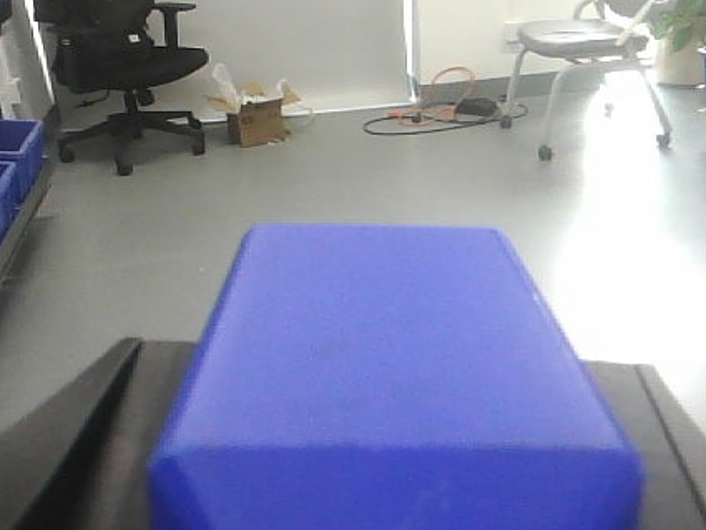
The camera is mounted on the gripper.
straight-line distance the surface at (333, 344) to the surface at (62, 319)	2.35 m.
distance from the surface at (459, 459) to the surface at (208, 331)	0.04 m.
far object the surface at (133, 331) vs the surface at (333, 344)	The surface at (133, 331).
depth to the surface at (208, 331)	0.10 m.
